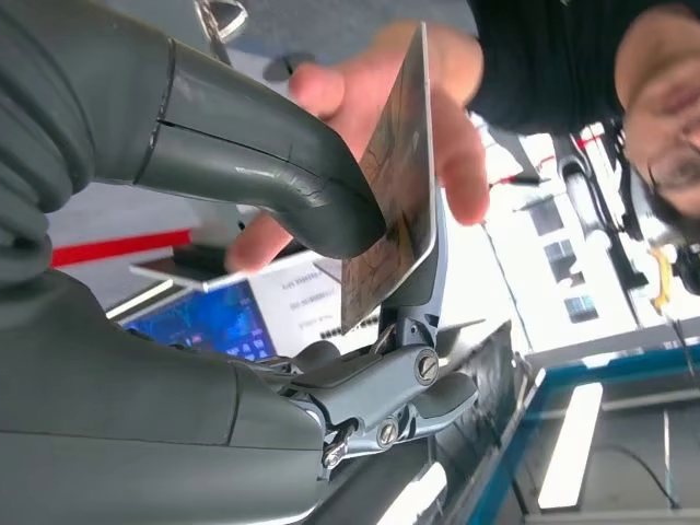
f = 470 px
**Question:** How far apart are the spot at <569, 177> and the spot at <538, 89> in real space, point to point?
[a] 14.5 m
[b] 3.0 m
[c] 1.4 m
[d] 6.6 m
**Answer:** c

**Question:** Figure out whether the spot at <538, 89> or the spot at <605, 228> is nearer the camera.
[a] the spot at <605, 228>
[b] the spot at <538, 89>
**Answer:** b

**Question:** If you measured straight from the spot at <593, 187> to the spot at <605, 228> with a ruler, what would you get? A rough figure will do.
**Answer:** 0.2 m

**Question:** Estimate the real-world distance between the spot at <629, 218> and the spot at <276, 30>.
[a] 1.1 m
[b] 0.4 m
[c] 1.8 m
[d] 0.7 m
**Answer:** c

**Question:** How far away does the spot at <276, 30> sit from the point where this was shot?
[a] 2.3 m
[b] 4.6 m
**Answer:** a

**Question:** Which is closer to where the photo was taken from, the spot at <203, 237> or the spot at <569, 177>?
[a] the spot at <569, 177>
[b] the spot at <203, 237>
**Answer:** b

**Question:** How far is the spot at <593, 187> from where the picture was taken?
[a] 1.9 m
[b] 7.7 m
[c] 15.6 m
[d] 3.8 m
**Answer:** a

